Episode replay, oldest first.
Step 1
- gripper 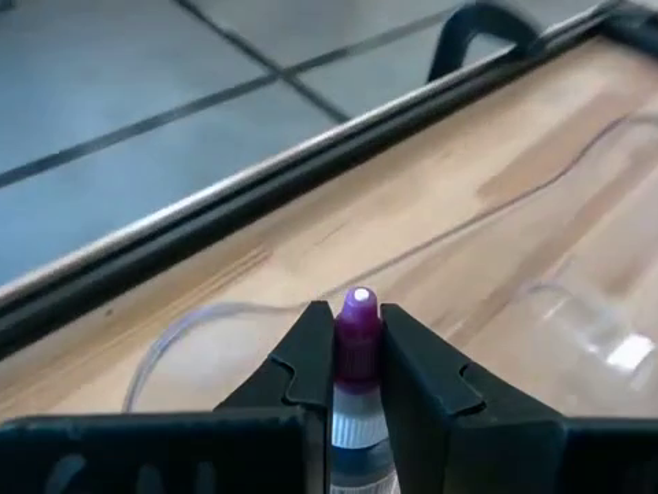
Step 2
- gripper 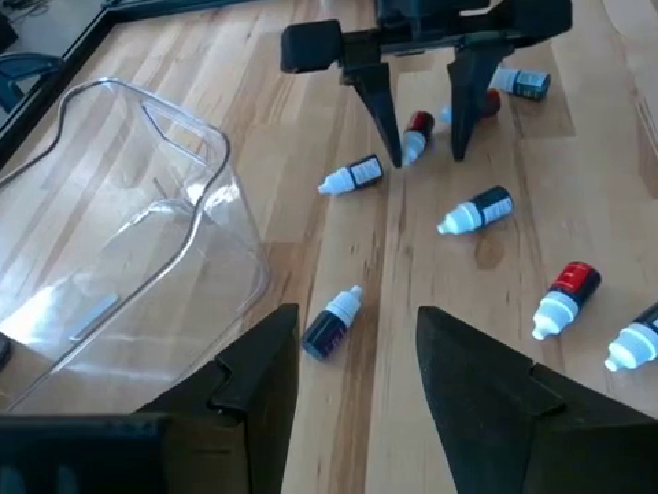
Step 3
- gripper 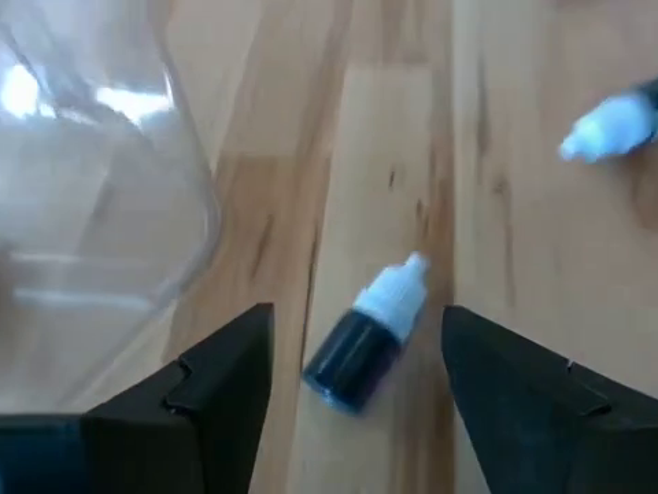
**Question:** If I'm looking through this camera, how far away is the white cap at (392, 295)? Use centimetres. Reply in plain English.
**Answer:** 12.3 cm or so.

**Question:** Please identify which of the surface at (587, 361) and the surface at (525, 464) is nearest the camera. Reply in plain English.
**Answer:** The closer one is the surface at (525, 464).

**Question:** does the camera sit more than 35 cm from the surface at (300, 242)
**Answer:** No.

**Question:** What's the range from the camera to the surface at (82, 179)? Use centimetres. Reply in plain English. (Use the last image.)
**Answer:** I'd estimate 17.4 cm.

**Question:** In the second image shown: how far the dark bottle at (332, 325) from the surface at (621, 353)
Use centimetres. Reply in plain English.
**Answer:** Looks like 14.6 cm.

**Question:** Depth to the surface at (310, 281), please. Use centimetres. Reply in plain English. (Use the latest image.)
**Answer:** That's 14.5 cm.

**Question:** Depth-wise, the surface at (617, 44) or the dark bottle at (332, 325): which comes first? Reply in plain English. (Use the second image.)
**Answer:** It's the dark bottle at (332, 325).

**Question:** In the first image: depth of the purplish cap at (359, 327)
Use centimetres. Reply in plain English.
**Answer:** 9.4 cm or so.

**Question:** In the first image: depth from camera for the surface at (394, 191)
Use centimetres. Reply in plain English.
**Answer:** It's about 30.1 cm away.

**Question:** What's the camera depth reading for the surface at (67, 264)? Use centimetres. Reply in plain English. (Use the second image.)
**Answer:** The depth is 35.4 cm.

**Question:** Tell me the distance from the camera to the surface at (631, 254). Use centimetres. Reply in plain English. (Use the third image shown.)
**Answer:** Approximately 13.8 cm.

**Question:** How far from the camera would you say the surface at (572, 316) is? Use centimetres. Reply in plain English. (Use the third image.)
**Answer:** Estimated at 13.1 cm.

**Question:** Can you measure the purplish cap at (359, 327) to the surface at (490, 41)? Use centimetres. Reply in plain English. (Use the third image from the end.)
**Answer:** The distance is about 41.2 cm.

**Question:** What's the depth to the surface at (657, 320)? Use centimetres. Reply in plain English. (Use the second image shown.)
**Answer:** I'd estimate 21.5 cm.

